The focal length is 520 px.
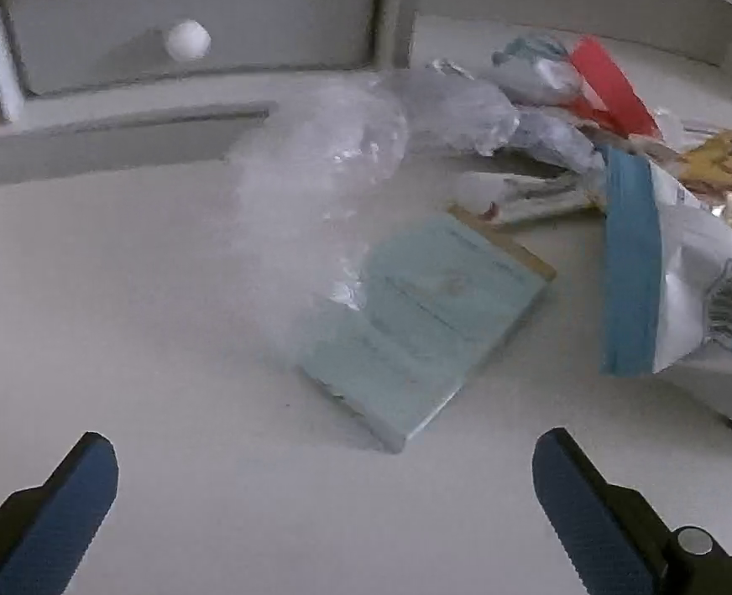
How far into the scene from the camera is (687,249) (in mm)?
140

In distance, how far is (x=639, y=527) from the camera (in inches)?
2.87

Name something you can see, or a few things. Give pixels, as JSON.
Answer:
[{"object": "drawer", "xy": [191, 17]}, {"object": "pale blue booklet", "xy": [426, 326]}]

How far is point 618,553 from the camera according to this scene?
0.073 m

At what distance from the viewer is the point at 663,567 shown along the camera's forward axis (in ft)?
0.208

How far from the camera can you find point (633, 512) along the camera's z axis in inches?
3.03
